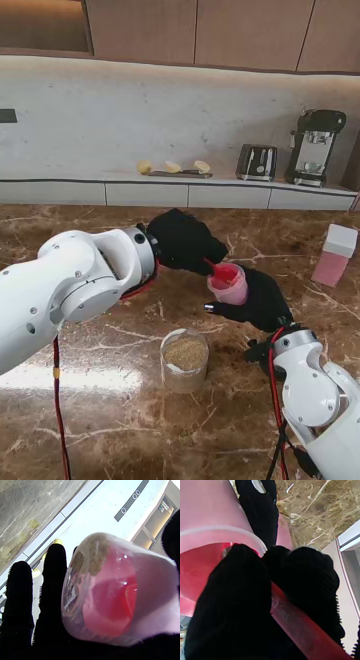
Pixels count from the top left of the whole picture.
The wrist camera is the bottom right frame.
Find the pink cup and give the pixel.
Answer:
(191, 543)

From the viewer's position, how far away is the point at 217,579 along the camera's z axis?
81 mm

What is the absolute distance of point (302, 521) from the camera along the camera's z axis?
1.775 feet

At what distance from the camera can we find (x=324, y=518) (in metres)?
0.548

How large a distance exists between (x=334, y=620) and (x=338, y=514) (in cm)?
51.0

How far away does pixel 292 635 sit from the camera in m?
0.076

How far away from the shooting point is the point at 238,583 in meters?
0.077

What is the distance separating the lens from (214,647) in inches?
2.55

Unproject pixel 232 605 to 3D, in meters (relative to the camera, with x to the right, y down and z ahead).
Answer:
(-0.011, 0.011, 0.072)

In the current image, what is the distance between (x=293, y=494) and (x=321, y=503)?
0.267 feet

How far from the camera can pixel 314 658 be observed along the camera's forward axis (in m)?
0.069

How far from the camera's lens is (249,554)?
0.087m

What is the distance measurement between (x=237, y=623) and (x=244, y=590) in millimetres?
11

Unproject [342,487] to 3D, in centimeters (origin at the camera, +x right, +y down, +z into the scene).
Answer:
(14.1, -16.0, 43.5)
